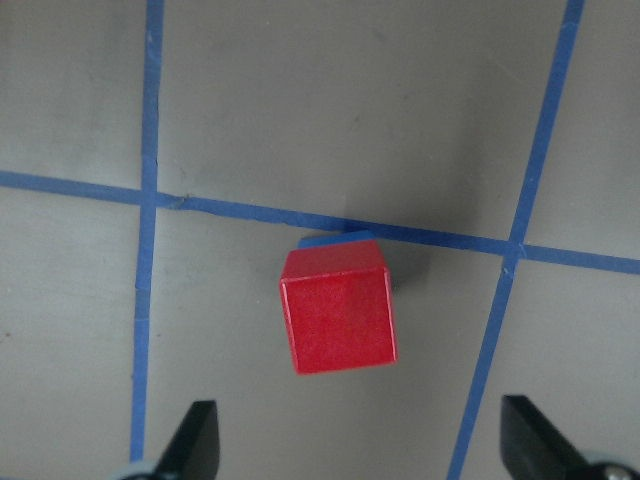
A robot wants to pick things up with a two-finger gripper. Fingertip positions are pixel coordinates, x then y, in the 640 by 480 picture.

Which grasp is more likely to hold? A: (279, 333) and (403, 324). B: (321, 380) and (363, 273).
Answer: A

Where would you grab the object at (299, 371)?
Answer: [[269, 306], [407, 288]]

